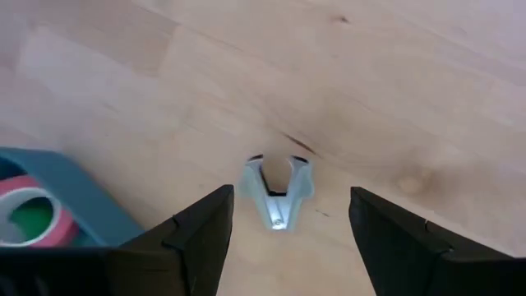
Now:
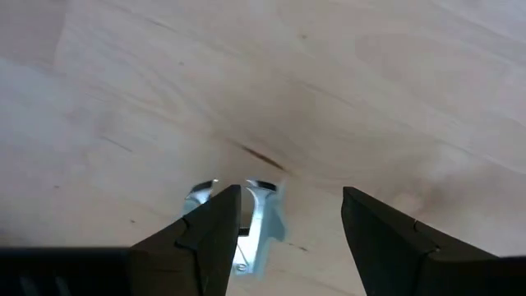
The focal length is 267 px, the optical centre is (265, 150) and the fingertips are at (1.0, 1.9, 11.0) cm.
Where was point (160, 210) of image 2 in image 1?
[222, 177]
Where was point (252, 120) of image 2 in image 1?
[294, 115]
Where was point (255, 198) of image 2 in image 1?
[292, 168]
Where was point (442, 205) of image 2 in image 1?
[440, 188]
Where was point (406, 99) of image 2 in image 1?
[411, 105]
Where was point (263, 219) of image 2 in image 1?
[297, 184]
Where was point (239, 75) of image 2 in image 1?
[287, 84]
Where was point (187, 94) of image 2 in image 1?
[249, 96]
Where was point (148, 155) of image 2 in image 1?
[217, 136]
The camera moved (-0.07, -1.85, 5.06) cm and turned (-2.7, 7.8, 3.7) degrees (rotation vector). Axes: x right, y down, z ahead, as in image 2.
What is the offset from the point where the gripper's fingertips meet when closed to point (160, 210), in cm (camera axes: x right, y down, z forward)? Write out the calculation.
In image 1: (222, 177)
Lens distortion: small
With the camera's turn undone = (222, 177) rotated by (2.7, -7.8, -3.7) degrees = (185, 169)
Shift in y = 169 − 210 = -41 px
Pixels from centre = 169 − 150 = 19 px
Depth = (focal length × move down − pixels from centre × move ahead) ÷ shift = (267 × (-1.85) − 19 × 5.06) ÷ (-41) = (-493.95 − 96.14) ÷ (-41) = -590.09 ÷ (-41) = 14.4 cm
Right of the camera = (x − centre x) × depth ÷ focal length = (160 − 265) × 14.4 ÷ 267 = -5.7 cm
Down from the camera = (y − centre y) × depth ÷ focal length = (210 − 150) × 14.4 ÷ 267 = 3.2 cm
From the fingertips = (right, down, depth) − fingertips = (-5.7, 3.2, 14.4) − (1.0, 1.9, 11.0) = (-6.7, 1.3, 3.4) cm
If I closed now, would that point be between the fingertips? no
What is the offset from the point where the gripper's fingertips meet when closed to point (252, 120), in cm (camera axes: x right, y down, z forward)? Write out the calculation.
In image 1: (294, 115)
Lens distortion: small
With the camera's turn undone = (294, 115) rotated by (2.7, -7.8, -3.7) degrees = (255, 102)
Shift in y = 102 − 120 = -18 px
Pixels from centre = 102 − 150 = -48 px
Depth = (focal length × move down − pixels from centre × move ahead) ÷ shift = (267 × (-1.85) − (-48) × 5.06) ÷ (-18) = (-493.95 − (-242.88)) ÷ (-18) = -251.07 ÷ (-18) = 13.9 cm
Right of the camera = (x − centre x) × depth ÷ focal length = (252 − 265) × 13.9 ÷ 267 = -0.7 cm
Down from the camera = (y − centre y) × depth ÷ focal length = (120 − 150) × 13.9 ÷ 267 = -1.6 cm
From the fingertips = (right, down, depth) − fingertips = (-0.7, -1.6, 13.9) − (1.0, 1.9, 11.0) = (-1.7, -3.5, 2.9) cm
If I closed now, would that point be between the fingertips? no
